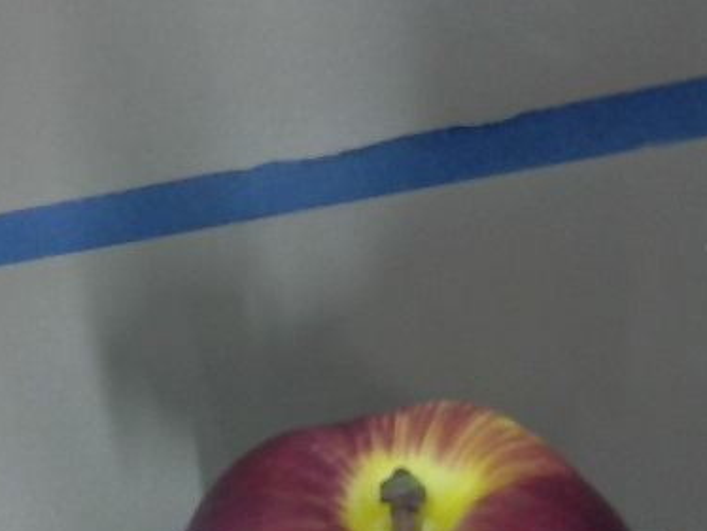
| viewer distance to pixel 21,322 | 170mm |
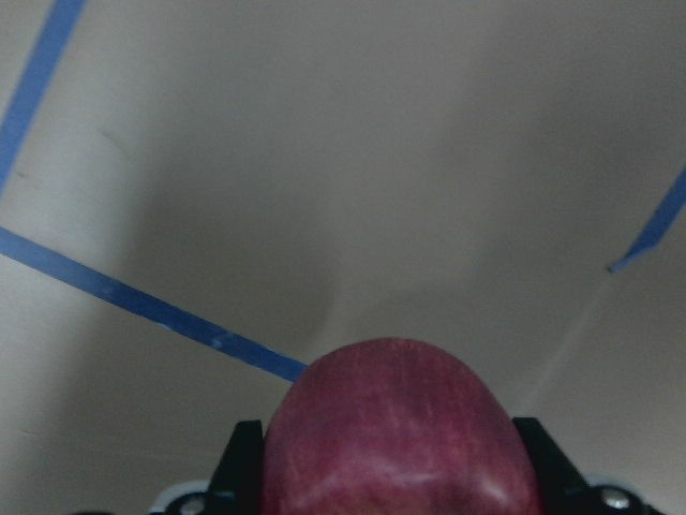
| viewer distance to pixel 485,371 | 216mm |
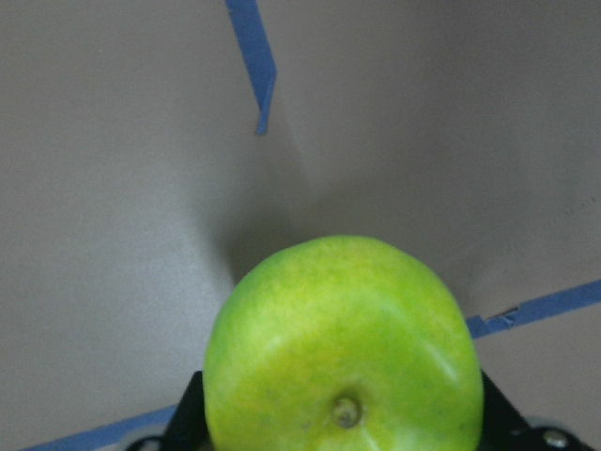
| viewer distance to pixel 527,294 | 172mm |
